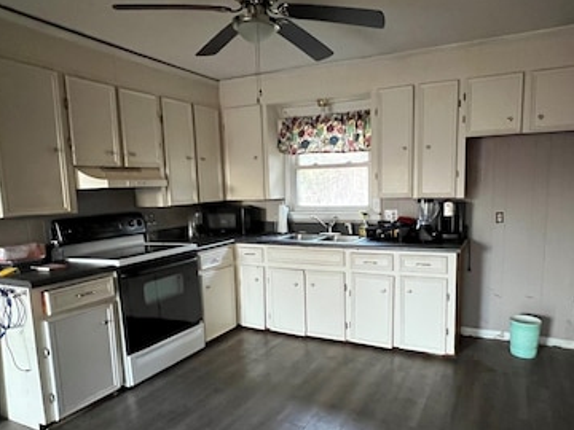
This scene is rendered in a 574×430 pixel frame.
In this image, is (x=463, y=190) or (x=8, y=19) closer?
(x=8, y=19)

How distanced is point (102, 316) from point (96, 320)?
5 centimetres

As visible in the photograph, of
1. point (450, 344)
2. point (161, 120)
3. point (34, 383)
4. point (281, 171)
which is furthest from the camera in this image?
point (281, 171)

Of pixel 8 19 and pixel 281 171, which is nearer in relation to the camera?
pixel 8 19

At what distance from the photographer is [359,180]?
399 centimetres

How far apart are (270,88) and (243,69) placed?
0.30 meters

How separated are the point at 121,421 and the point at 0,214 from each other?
143 centimetres

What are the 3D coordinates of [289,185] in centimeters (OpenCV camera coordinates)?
(5, -29, 431)

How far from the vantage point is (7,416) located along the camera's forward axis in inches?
103

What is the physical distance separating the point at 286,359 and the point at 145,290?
119cm

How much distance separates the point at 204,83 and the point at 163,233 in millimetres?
1499

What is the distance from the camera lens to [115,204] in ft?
11.7

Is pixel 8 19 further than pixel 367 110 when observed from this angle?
No

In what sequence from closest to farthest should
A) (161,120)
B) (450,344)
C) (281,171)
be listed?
(450,344)
(161,120)
(281,171)

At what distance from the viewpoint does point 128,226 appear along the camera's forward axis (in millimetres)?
3511

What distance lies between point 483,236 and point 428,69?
1470mm

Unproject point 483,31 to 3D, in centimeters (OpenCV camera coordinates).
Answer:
(141, -129, 289)

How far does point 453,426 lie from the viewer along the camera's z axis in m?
2.17

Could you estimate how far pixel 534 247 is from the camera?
318 cm

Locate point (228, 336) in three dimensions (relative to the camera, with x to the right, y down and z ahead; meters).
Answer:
(-0.52, 1.14, 3.75)

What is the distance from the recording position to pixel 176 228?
4085 millimetres

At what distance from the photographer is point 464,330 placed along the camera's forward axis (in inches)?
137

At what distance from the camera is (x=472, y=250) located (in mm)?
3438
